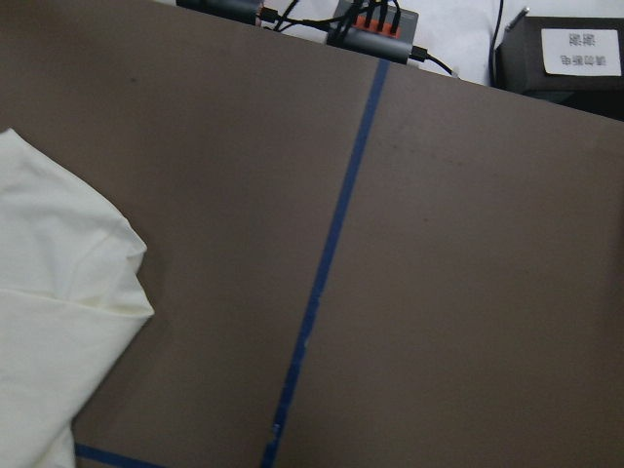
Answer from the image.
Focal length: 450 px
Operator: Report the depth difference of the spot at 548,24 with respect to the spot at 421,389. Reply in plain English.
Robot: 2.8 inches.
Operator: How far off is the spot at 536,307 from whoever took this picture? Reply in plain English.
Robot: Roughly 15.5 inches.
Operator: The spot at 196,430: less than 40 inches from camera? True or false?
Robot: True.
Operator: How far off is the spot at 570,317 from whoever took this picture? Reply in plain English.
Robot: It's 15.5 inches away.
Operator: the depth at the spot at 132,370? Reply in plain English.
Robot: Looks like 15.1 inches.
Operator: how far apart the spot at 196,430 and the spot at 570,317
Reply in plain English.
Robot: They're about 13.3 inches apart.
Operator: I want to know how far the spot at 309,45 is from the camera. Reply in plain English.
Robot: Estimated at 16.3 inches.
